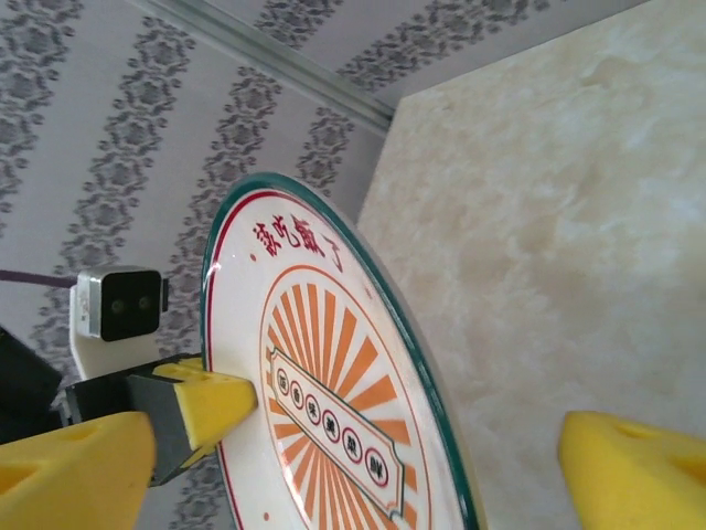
1. Not the pixel distance, the real one: how far is the plate located at (332,377) from the surface at (581,416)?
about 8.9 cm
2. Compared with the plate located at (332,377), is the surface at (581,416) farther from the camera?
nope
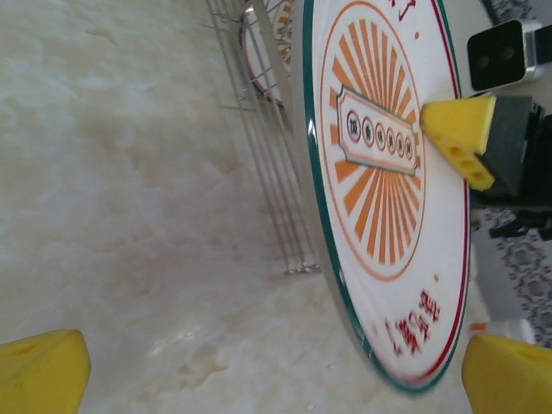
3. Not the pixel distance, the real one: how far is the surface at (454,120) from the plate located at (389,165)?
about 6.8 cm
4. Compared with the surface at (179,322), is the plate located at (389,165) farther from the camera?
nope
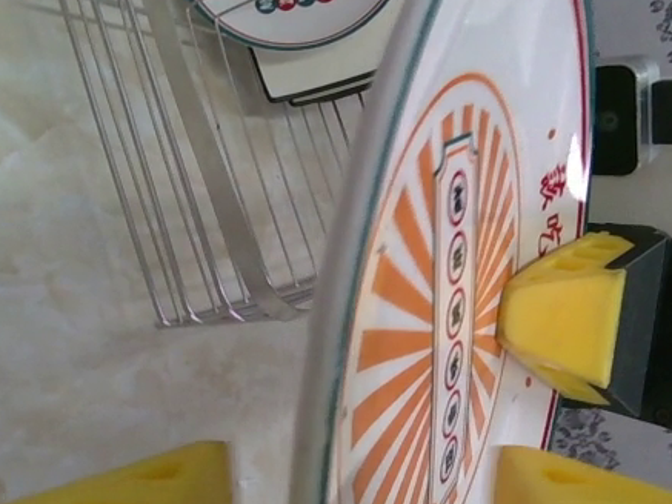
5. Not the pixel distance, the real one: how far is the surface at (59,392) from the surface at (2,354)?
about 3.3 cm
6. Compared with the surface at (2,354), is the surface at (531,298) farther from the camera?
nope
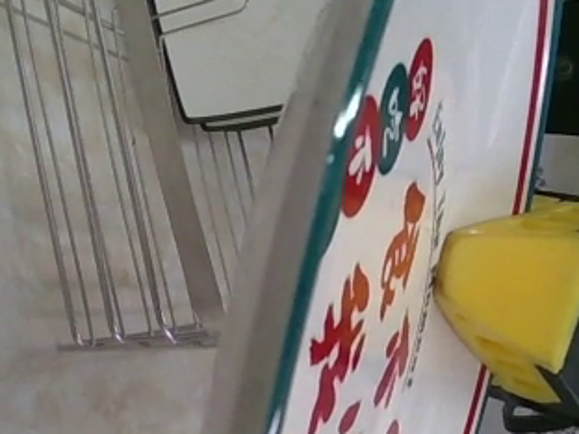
7. Not the pixel distance, the real one: how far is the surface at (60,227) from the surface at (386,247)?
about 30.1 cm
8. Compared with the rack located at (101,203), is the surface at (162,125) farther from the camera?
nope
